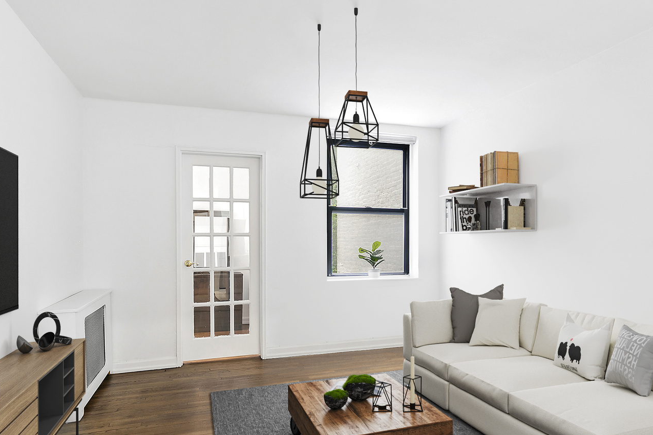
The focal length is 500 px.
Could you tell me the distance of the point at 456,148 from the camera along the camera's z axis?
18.2 ft

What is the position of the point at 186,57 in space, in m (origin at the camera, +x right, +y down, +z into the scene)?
(-1.02, -1.18, 3.88)

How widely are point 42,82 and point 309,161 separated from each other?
6.82 feet

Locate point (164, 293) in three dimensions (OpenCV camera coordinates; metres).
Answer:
(-1.59, 0.77, 5.02)

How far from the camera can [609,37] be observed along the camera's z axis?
10.9 ft

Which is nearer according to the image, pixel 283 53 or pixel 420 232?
pixel 283 53

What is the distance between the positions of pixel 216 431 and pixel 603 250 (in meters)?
2.99

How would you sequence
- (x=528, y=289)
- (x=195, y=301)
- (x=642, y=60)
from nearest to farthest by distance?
1. (x=642, y=60)
2. (x=528, y=289)
3. (x=195, y=301)

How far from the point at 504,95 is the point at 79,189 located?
4022mm

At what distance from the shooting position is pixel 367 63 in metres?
3.89

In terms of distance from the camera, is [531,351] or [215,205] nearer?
[531,351]

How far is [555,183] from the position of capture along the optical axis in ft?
13.1

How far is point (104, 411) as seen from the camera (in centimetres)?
371

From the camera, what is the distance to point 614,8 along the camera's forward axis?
291cm

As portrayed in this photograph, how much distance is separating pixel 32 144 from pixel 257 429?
7.80 feet

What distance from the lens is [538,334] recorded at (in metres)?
3.54

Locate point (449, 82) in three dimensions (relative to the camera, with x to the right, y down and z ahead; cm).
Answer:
(109, -117, 434)

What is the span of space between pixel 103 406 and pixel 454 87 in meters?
3.92

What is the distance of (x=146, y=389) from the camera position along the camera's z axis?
4276 millimetres

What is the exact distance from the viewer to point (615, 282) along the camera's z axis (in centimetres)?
335

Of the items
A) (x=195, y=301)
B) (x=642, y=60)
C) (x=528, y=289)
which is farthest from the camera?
(x=195, y=301)

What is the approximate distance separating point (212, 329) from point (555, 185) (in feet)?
11.8

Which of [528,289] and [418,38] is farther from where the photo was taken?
[528,289]
